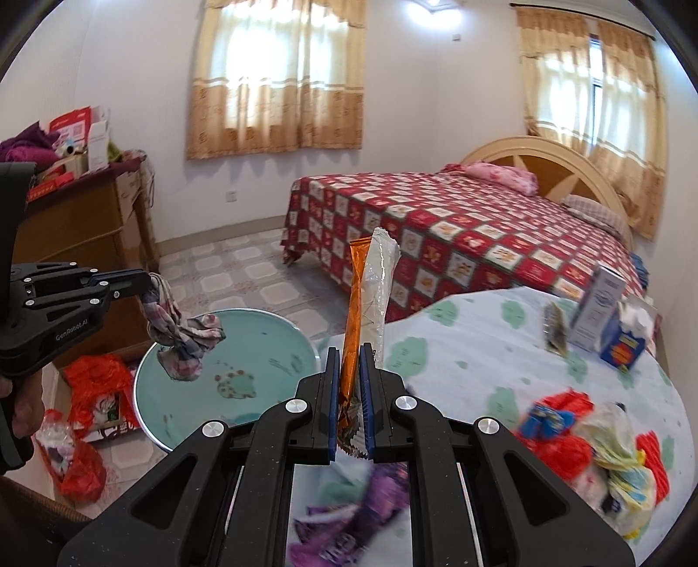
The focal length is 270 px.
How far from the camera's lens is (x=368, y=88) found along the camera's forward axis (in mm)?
2087

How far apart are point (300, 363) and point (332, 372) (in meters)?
0.265

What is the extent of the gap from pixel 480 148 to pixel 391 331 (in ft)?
9.017

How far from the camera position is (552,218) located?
1138 millimetres

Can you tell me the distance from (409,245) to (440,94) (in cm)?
272.6

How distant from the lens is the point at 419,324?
33.9cm

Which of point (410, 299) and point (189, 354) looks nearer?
point (189, 354)

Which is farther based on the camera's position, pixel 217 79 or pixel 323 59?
pixel 323 59

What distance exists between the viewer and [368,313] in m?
0.145

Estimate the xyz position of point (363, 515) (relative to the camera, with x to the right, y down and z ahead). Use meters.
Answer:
(0.011, 0.139, 0.120)

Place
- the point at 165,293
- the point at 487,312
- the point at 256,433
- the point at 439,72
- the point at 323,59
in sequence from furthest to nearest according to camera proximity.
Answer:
the point at 439,72
the point at 323,59
the point at 487,312
the point at 165,293
the point at 256,433

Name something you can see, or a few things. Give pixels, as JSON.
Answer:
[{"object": "purple wrapper", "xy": [353, 523]}]

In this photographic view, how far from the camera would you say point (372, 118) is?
2.287 metres

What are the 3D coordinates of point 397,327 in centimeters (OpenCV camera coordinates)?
(7.0, 5.5, 35.2)

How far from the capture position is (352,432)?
9.8 centimetres

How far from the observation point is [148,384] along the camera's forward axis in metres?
0.247

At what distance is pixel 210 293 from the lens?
142.8cm

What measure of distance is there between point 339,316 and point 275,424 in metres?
1.267
